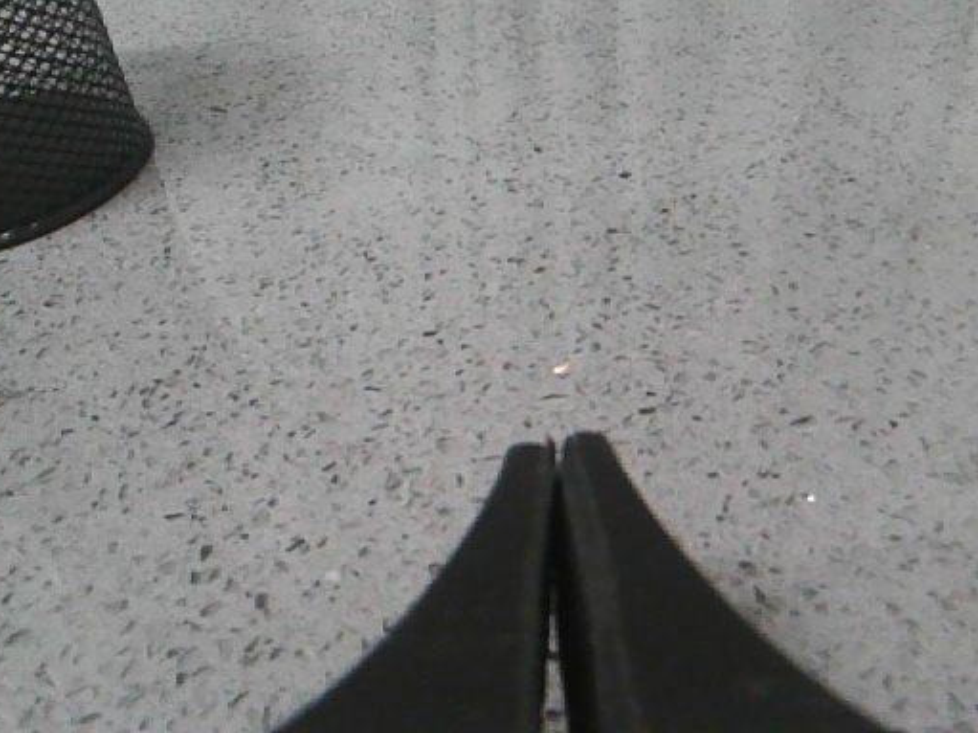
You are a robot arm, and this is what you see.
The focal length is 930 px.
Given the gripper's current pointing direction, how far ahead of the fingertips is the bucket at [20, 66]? ~12.9 cm
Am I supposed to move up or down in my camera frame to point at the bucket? Up
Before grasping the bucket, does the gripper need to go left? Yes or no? Yes
